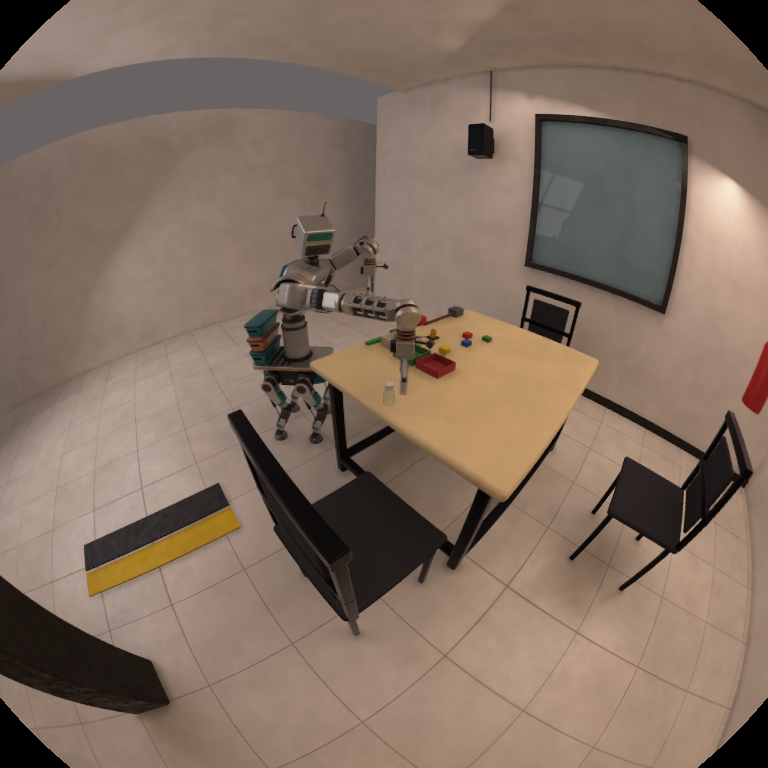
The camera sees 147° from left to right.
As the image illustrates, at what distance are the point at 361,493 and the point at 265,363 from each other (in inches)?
41.91

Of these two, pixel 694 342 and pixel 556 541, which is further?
pixel 694 342

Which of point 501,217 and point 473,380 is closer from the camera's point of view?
point 473,380

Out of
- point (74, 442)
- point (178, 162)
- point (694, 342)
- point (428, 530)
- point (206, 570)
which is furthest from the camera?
point (178, 162)

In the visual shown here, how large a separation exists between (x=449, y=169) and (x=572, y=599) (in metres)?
3.795

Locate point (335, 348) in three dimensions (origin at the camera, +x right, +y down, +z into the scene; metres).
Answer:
(-0.531, -0.389, 3.229)

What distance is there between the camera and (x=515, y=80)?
1.594 metres

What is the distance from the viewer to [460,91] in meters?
2.034

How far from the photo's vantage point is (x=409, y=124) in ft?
8.786

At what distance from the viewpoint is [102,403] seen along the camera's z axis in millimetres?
2191

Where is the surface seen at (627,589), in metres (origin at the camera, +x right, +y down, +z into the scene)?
(1.288, 1.087, 0.931)

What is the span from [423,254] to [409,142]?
1501 millimetres

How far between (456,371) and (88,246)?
449.5 centimetres

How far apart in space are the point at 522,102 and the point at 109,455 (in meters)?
4.776

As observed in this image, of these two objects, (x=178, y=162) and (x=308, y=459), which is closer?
(x=308, y=459)

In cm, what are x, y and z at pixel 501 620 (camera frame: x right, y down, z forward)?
(52.2, 105.1, 96.3)

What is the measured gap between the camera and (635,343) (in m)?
1.939

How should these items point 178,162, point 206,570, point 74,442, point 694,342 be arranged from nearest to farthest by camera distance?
point 206,570
point 694,342
point 74,442
point 178,162

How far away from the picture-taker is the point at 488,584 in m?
1.130

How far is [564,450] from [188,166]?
5254 millimetres

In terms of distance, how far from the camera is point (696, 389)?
154.9cm

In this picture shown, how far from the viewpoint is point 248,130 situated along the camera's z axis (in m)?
2.873

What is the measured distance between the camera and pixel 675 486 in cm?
95.6
